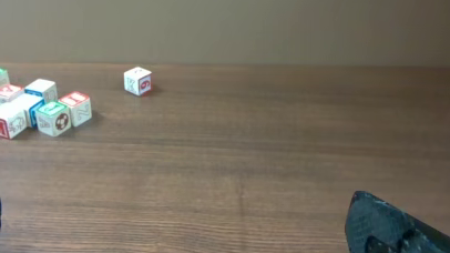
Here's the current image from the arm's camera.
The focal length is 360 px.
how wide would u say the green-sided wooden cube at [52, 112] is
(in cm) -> 3.9 centimeters
